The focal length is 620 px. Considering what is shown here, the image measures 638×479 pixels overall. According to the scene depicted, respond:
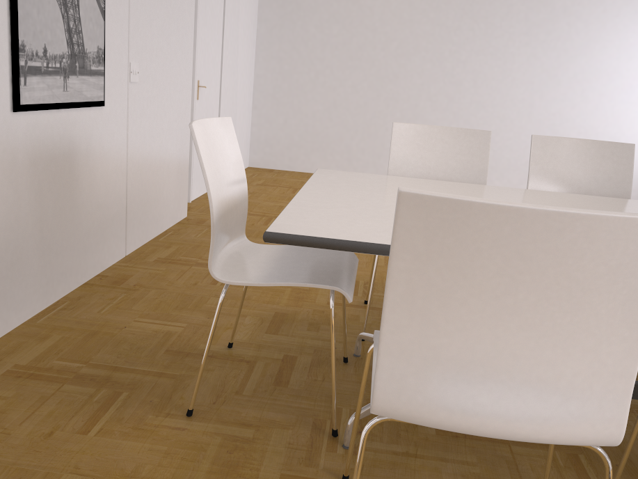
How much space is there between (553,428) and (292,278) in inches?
38.3

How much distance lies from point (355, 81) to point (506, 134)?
1863 mm

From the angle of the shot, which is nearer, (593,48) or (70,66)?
(70,66)

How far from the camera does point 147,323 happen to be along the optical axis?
2697 mm

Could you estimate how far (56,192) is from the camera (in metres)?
2.74

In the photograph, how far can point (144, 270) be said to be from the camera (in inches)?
134

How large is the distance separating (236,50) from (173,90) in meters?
2.42

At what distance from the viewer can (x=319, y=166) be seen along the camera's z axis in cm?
749

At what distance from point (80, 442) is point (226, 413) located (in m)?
0.46

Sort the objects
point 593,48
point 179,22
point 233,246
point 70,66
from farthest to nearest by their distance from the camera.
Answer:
point 593,48
point 179,22
point 70,66
point 233,246

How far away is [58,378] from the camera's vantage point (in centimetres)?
217

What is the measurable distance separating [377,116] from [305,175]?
109 cm

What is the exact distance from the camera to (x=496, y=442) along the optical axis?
2.02m

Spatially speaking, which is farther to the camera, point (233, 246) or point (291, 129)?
point (291, 129)

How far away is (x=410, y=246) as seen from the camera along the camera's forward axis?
1.07 m

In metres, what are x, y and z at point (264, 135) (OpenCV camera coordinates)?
(-0.67, -1.27, 7.47)

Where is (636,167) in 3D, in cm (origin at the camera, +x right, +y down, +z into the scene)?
(364, -83, 711)

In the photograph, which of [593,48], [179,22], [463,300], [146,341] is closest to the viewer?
[463,300]

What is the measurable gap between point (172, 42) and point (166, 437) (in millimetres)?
2859

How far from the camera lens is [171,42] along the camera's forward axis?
13.0ft

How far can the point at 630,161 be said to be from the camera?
289 centimetres

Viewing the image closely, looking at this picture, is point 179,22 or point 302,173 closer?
point 179,22

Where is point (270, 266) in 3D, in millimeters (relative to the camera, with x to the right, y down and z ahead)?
(-164, 90, 2080)
